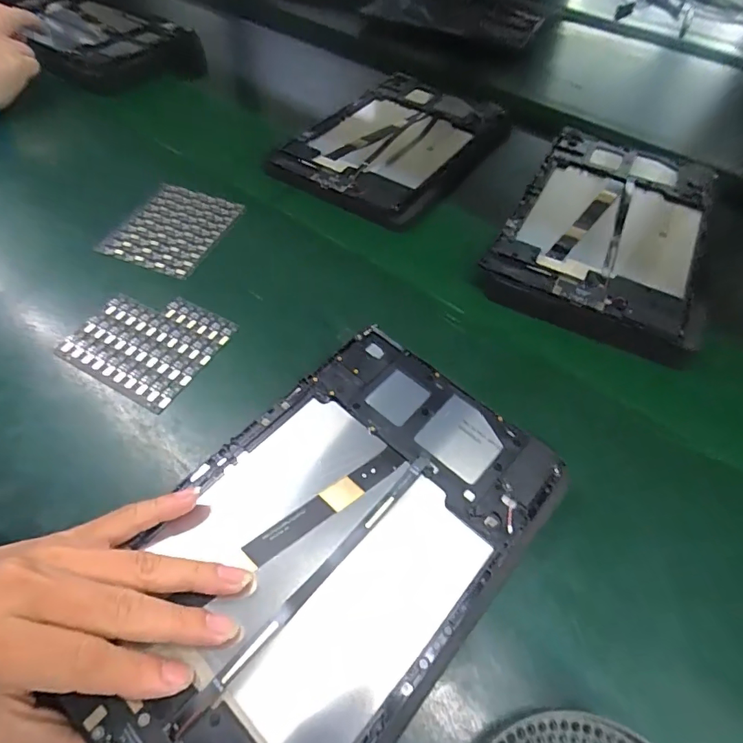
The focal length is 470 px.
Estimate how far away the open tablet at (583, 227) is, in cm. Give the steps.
Opposite edges: (480, 261), (701, 322)
Actual size ≈ 19.7 cm
Apparent size = √((701 - 480)² + (322 - 261)²) = 229 px
Depth = focal length × actual size / apparent size = 470 × 19.7 / 229 = 40.4 cm
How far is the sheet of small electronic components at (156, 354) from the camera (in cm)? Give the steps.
Opposite edges: (56, 352), (235, 325)
Actual size ≈ 12.8 cm
Apparent size = √((235 - 56)² + (352 - 325)²) = 181 px
Depth = focal length × actual size / apparent size = 470 × 12.8 / 181 = 33.2 cm
